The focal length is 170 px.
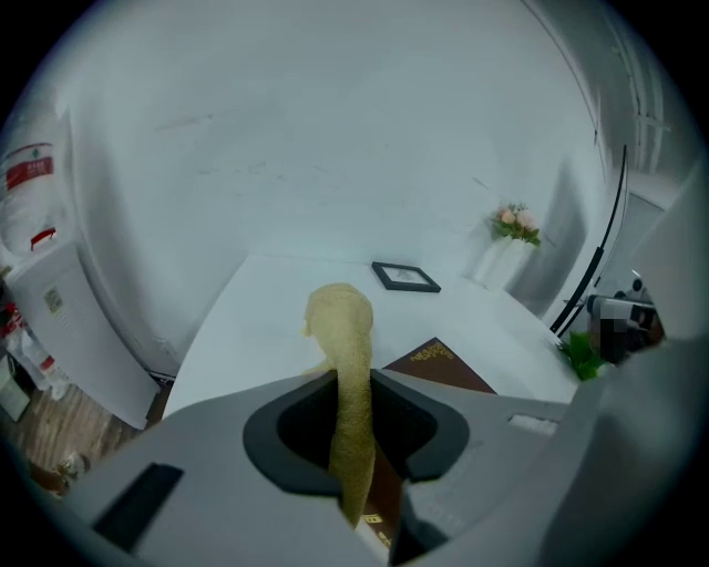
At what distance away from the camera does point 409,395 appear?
6.6 centimetres

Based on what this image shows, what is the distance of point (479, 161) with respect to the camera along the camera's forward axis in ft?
1.135

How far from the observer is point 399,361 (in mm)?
148

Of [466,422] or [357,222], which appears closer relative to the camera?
[466,422]

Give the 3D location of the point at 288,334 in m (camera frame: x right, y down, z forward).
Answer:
(-0.088, 0.068, 0.211)

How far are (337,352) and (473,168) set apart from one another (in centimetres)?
56.9

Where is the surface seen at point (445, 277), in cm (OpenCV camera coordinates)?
(30.0, -2.2, 50.9)

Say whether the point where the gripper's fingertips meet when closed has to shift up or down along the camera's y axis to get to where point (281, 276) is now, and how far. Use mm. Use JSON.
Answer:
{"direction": "up", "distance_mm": 69}

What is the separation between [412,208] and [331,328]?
1.310ft

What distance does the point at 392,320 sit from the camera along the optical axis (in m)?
0.282

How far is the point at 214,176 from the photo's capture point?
259mm

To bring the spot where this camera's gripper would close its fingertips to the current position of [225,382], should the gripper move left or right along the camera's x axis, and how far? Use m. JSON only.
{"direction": "left", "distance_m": 0.143}

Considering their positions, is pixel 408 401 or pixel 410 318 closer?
pixel 408 401

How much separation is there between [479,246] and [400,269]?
1.111 ft

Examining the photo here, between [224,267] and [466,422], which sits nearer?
[466,422]

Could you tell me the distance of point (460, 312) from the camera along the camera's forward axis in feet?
1.135

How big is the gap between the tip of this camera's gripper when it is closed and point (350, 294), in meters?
0.050

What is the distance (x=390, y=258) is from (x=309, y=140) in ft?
1.153

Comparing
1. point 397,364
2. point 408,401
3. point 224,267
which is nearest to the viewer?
point 408,401

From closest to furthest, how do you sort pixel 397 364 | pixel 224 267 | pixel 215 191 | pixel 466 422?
pixel 466 422 < pixel 397 364 < pixel 215 191 < pixel 224 267

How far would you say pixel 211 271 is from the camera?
0.369m

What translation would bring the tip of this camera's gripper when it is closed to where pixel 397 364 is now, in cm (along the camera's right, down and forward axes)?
(3.2, 2.2, 3.4)

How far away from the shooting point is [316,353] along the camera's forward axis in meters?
0.198

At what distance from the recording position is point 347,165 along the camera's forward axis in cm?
31.5

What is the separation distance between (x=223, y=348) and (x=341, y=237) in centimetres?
33.2

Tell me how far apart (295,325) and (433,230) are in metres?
0.435

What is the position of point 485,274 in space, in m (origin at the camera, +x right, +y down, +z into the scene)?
(0.502, -0.039, 0.544)
